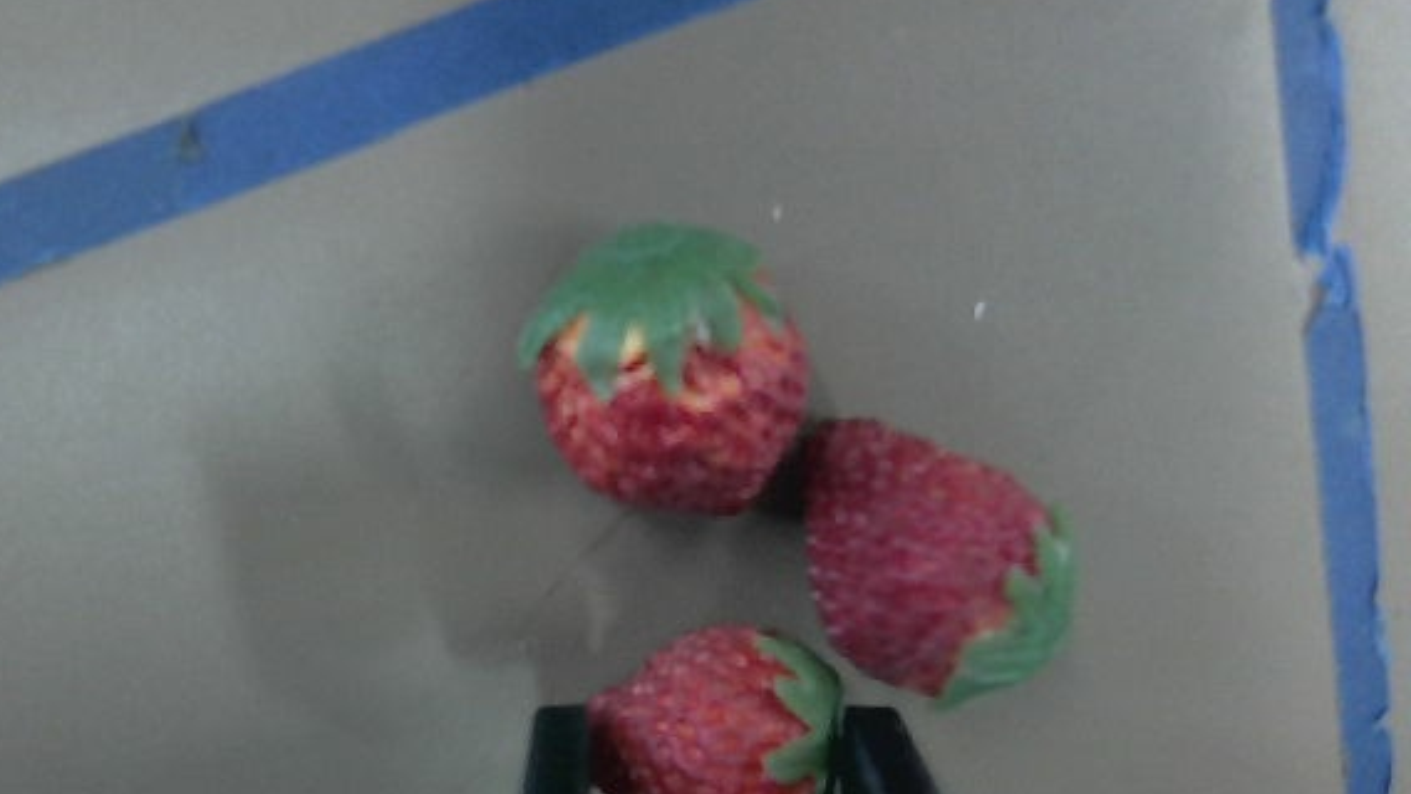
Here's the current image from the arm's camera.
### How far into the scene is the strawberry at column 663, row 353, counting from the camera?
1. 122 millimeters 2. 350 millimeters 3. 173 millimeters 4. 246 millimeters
1

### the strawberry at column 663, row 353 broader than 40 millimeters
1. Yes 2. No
2

